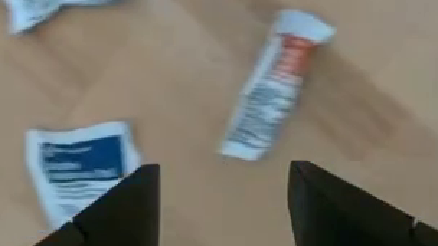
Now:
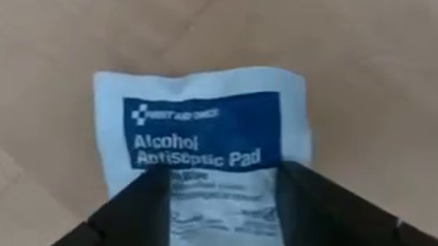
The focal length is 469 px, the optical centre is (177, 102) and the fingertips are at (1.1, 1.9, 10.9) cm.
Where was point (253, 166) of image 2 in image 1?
[111, 177]
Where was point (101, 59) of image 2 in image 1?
[31, 123]
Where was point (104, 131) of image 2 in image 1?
[31, 161]
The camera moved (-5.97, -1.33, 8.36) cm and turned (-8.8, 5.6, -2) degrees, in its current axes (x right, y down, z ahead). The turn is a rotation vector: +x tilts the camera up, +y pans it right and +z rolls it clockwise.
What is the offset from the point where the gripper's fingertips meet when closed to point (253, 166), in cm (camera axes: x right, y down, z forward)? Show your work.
Match in image 1: (111, 177)
Lens distortion: small
Corrected for the turn = (111, 177) rotated by (8.8, -5.6, 2) degrees = (63, 102)
Parallax in x = 63 − 253 = -190 px
Pixels from centre = 63 − 177 = -114 px
Depth = (focal length × move right − pixels from centre × move ahead) ÷ parallax = (469 × (-5.97) − (-114) × 8.36) ÷ (-190) = (-2799.93 − (-953.04)) ÷ (-190) = -1846.89 ÷ (-190) = 9.7 cm
Right of the camera = (x − centre x) × depth ÷ focal length = (253 − 177) × 9.7 ÷ 469 = 1.6 cm
Down from the camera = (y − centre y) × depth ÷ focal length = (166 − 102) × 9.7 ÷ 469 = 1.3 cm
Offset = (right, down, depth) − fingertips = (1.6, 1.3, 9.7) − (1.1, 1.9, 10.9) = (0.5, -0.6, -1.2) cm
Would the fingertips close on that exact spot? yes
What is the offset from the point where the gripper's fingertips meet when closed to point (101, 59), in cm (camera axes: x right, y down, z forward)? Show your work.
Match in image 1: (31, 123)
Lens distortion: small
Corrected for the turn = (31, 123) rotated by (8.8, -5.6, 2) degrees = (-22, 44)
Parallax in x = -22 − 101 = -123 px
Pixels from centre = -22 − 177 = -199 px
Depth = (focal length × move right − pixels from centre × move ahead) ÷ parallax = (469 × (-5.97) − (-199) × 8.36) ÷ (-123) = (-2799.93 − (-1663.64)) ÷ (-123) = -1136.29 ÷ (-123) = 9.2 cm
Right of the camera = (x − centre x) × depth ÷ focal length = (101 − 177) × 9.2 ÷ 469 = -1.5 cm
Down from the camera = (y − centre y) × depth ÷ focal length = (59 − 102) × 9.2 ÷ 469 = -0.8 cm
Offset = (right, down, depth) − fingertips = (-1.5, -0.8, 9.2) − (1.1, 1.9, 10.9) = (-2.6, -2.7, -1.7) cm
Would the fingertips close on that exact spot? no
